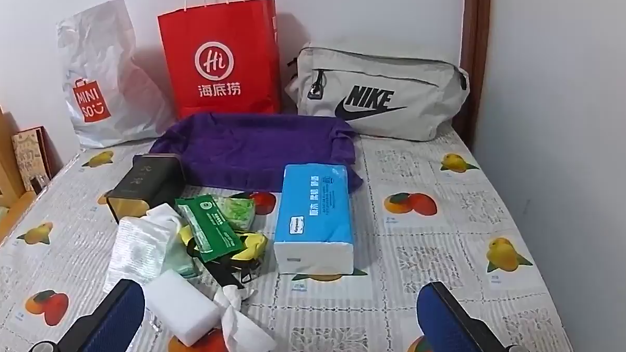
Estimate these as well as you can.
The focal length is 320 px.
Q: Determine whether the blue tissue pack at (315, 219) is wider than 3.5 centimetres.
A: yep
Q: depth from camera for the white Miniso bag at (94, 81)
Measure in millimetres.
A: 559 millimetres
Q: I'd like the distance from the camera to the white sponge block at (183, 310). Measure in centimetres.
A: 30.4 centimetres
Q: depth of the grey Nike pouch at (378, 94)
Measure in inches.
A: 23.3 inches
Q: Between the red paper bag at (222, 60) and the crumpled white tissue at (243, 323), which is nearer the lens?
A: the crumpled white tissue
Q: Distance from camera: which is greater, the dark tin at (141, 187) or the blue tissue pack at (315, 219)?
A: the dark tin
